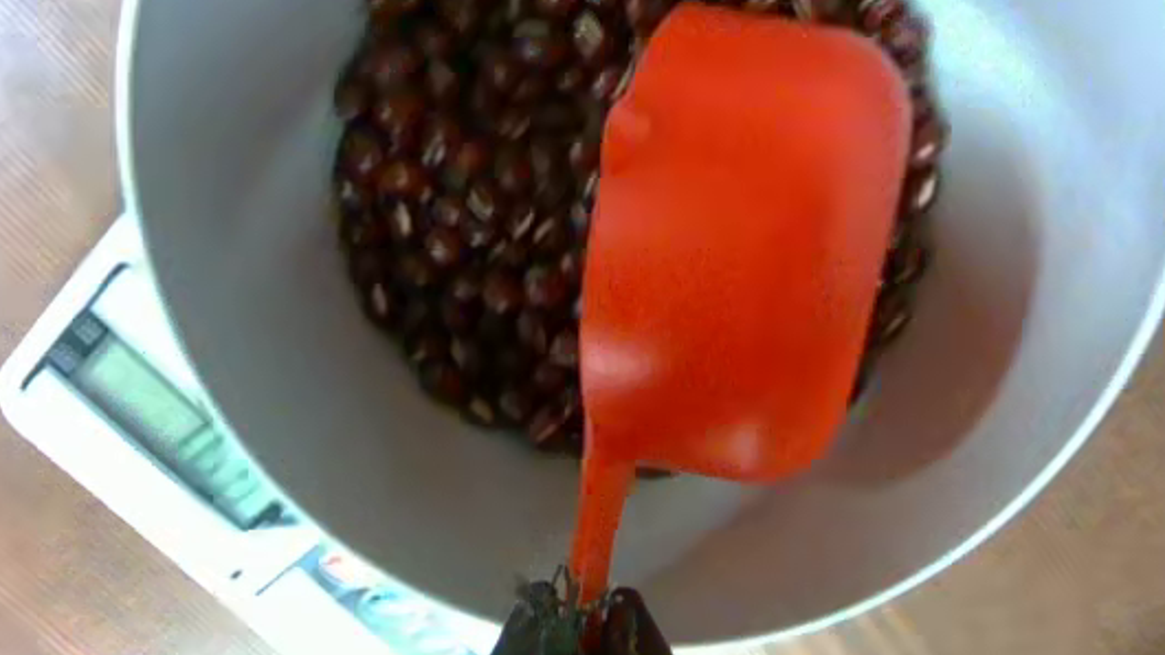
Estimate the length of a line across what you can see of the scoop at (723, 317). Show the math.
True span ~ 3.7 cm
Endpoints: (583, 293), (862, 342)
Apparent span = sqrt((862 - 583)**2 + (342 - 293)**2) = 283 px
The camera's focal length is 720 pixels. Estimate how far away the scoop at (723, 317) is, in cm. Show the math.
Distance from the camera = focal length * true span / apparent span = 720 * 3.7 / 283 = 9.4 cm
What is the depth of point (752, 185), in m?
0.086
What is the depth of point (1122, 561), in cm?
18.9
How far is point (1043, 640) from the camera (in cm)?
19.8
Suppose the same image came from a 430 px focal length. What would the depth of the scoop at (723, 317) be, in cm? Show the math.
Distance from the camera = focal length * true span / apparent span = 430 * 3.7 / 283 = 5.6 cm
